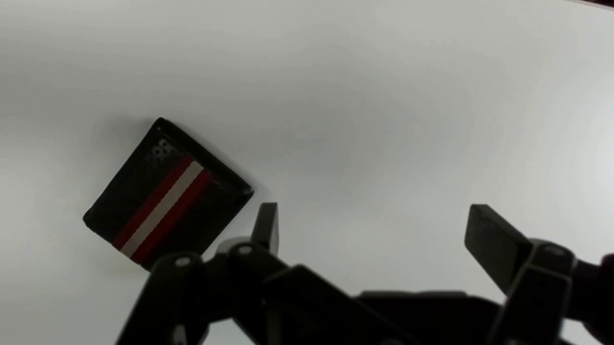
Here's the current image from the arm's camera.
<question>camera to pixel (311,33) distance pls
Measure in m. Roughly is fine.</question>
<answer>0.26 m</answer>
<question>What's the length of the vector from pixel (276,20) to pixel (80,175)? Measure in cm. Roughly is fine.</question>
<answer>20 cm</answer>
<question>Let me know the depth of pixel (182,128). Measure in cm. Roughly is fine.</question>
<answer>27 cm</answer>
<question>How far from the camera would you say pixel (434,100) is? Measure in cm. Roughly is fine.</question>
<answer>27 cm</answer>
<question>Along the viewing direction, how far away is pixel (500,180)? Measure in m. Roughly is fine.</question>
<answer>0.29 m</answer>
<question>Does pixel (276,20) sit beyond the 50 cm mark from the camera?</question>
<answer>nope</answer>
